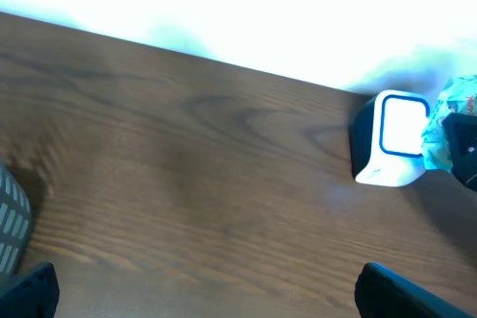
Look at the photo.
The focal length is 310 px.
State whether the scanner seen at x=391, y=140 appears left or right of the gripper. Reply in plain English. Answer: Easy: right.
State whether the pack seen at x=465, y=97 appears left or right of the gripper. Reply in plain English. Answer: Easy: right.
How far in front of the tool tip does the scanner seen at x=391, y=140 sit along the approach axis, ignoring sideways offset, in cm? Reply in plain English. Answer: 33.3 cm forward.
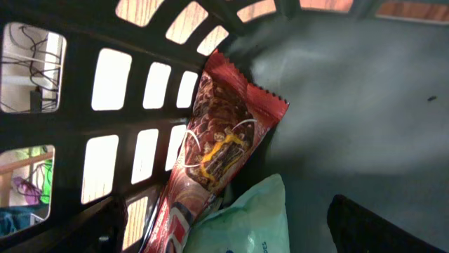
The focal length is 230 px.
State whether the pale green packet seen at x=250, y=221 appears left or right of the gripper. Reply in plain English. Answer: Easy: right.
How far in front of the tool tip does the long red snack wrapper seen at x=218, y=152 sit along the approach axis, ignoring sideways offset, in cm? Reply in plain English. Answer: 3.7 cm forward.
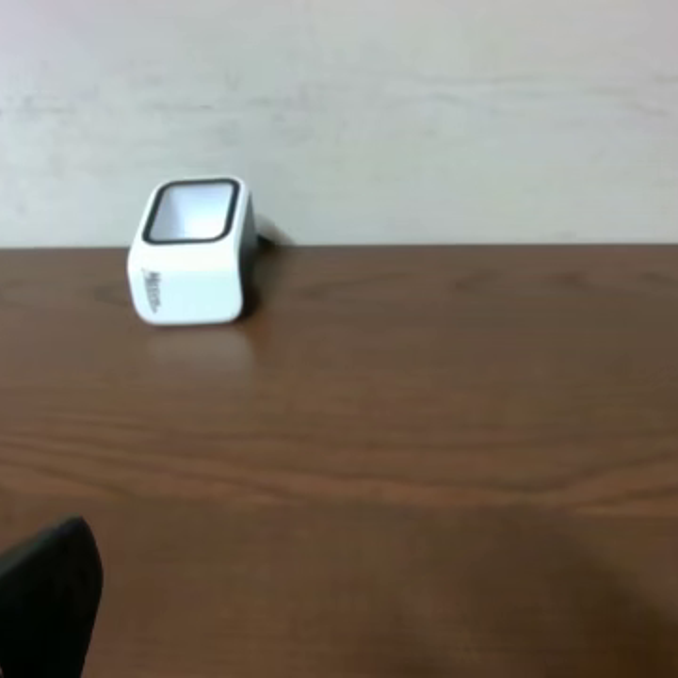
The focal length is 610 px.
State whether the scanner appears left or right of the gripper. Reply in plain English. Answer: Easy: left.
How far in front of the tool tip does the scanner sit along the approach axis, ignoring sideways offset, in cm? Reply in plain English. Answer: 37.7 cm forward.
